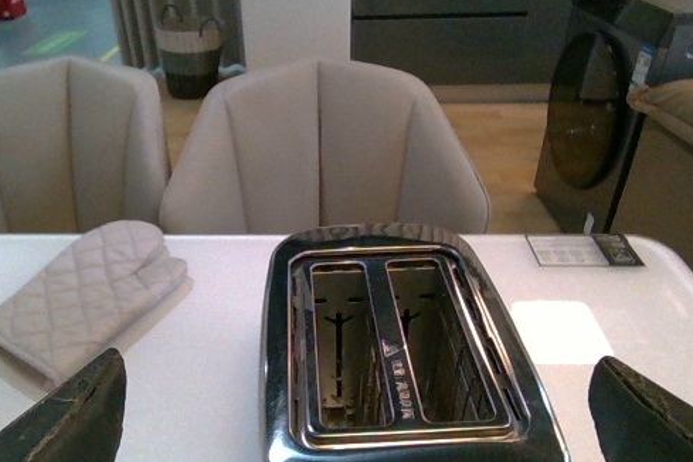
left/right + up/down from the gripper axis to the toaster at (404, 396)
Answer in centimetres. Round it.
Move the gripper 4 centimetres right and 15 centimetres down.
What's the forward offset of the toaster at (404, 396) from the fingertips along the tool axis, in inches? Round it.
The toaster at (404, 396): 6 inches.
